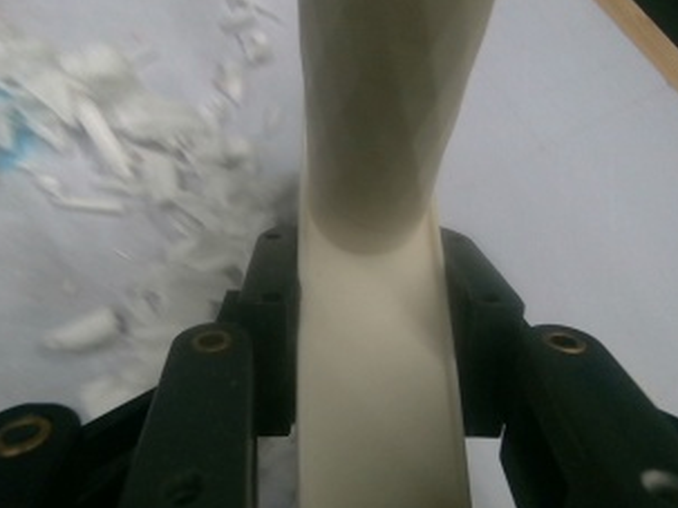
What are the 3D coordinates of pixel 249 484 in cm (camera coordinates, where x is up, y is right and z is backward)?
(-2.4, -0.9, -5.0)

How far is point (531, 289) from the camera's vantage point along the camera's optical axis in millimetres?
212

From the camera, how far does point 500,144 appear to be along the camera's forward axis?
9.66 inches

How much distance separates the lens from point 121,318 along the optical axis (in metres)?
0.146

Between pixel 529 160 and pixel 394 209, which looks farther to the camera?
pixel 529 160

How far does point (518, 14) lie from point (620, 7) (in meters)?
0.145

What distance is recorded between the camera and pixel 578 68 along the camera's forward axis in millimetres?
301

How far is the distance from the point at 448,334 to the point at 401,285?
0.013 m

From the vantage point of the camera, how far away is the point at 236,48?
21.0 centimetres

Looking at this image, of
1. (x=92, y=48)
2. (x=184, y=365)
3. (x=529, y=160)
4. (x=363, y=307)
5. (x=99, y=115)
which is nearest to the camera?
(x=184, y=365)

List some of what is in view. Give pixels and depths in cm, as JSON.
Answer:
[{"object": "cream brush handle", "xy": [385, 262], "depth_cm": 9.5}]

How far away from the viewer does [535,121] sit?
263 mm

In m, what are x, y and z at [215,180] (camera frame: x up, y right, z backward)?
(0.027, -0.046, -0.179)

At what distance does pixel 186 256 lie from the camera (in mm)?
162

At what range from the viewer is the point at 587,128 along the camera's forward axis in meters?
0.277

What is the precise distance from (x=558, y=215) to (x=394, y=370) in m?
0.186

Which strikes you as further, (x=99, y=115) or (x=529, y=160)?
(x=529, y=160)
